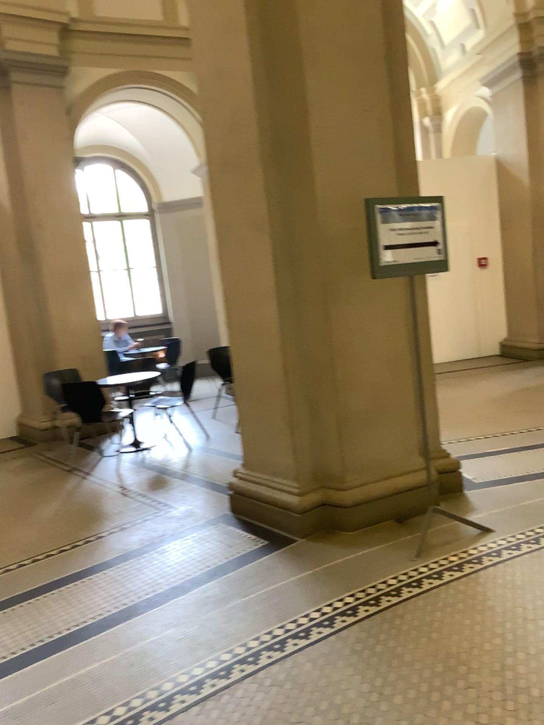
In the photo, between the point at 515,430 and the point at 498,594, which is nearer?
the point at 498,594

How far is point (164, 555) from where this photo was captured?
341 cm

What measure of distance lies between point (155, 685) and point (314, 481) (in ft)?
5.31

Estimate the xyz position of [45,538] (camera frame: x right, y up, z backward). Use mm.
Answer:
(-1448, -1131, -3850)

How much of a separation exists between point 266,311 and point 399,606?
66.5 inches

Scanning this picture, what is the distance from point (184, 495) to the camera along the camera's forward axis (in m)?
4.41

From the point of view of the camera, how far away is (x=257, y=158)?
341 cm

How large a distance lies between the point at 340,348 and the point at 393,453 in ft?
2.46

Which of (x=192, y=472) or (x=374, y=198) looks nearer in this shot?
(x=374, y=198)

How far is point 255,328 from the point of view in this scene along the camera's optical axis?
11.7 ft

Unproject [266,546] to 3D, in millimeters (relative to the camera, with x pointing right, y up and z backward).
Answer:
(-38, -1038, -3373)

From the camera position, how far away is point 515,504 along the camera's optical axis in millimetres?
3555

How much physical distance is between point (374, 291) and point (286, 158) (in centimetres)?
92

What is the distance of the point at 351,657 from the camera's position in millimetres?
2293

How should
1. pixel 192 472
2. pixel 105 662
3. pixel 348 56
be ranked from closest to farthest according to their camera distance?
pixel 105 662
pixel 348 56
pixel 192 472

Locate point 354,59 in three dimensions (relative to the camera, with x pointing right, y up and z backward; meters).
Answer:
(0.46, 1.70, -3.42)

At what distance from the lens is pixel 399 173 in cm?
373

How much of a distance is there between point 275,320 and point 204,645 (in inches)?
68.1

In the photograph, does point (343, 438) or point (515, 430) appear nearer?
point (343, 438)

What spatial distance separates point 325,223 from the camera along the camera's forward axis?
3.41m

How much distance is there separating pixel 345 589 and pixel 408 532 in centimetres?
68

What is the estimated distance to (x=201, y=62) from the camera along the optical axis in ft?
11.4

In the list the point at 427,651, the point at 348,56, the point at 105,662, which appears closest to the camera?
the point at 427,651
